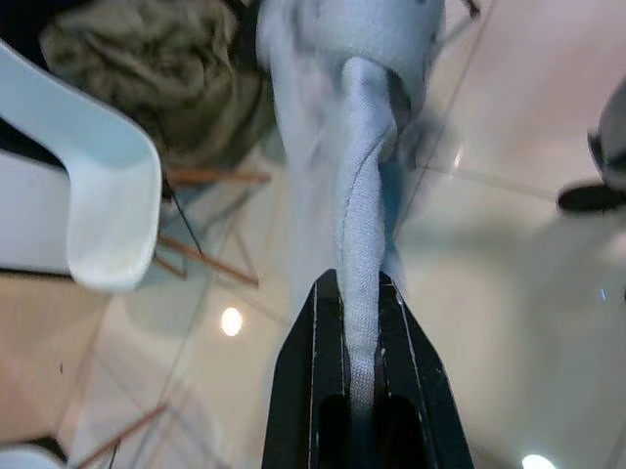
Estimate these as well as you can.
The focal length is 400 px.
[INFO] depth at pixel x=367, y=251: 8 cm.
[INFO] foreground pick, pixel x=128, y=103 vs pixel x=560, y=197: Pixel x=560, y=197.
[INFO] closer to viewer pixel x=526, y=425 vs pixel x=103, y=98: Pixel x=526, y=425.
[INFO] pixel x=57, y=162 camera range: 110 cm.
[INFO] d(pixel x=57, y=162, pixel x=560, y=197): 128 cm.
